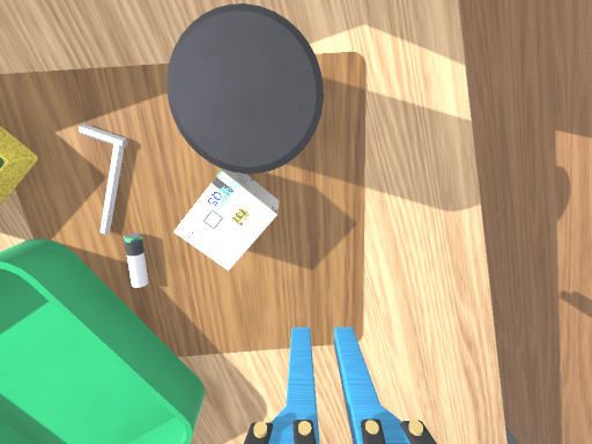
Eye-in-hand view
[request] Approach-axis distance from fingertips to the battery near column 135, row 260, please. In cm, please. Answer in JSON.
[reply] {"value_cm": 11.1}
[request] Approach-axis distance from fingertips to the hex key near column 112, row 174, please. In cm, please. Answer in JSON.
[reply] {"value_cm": 11.7}
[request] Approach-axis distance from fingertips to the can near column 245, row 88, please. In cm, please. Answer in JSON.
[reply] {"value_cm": 1.8}
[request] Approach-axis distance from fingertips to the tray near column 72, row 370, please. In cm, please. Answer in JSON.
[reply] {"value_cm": 11.9}
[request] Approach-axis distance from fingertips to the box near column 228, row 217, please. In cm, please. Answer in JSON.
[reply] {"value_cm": 8.0}
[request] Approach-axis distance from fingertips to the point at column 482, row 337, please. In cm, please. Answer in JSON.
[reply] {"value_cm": 13.5}
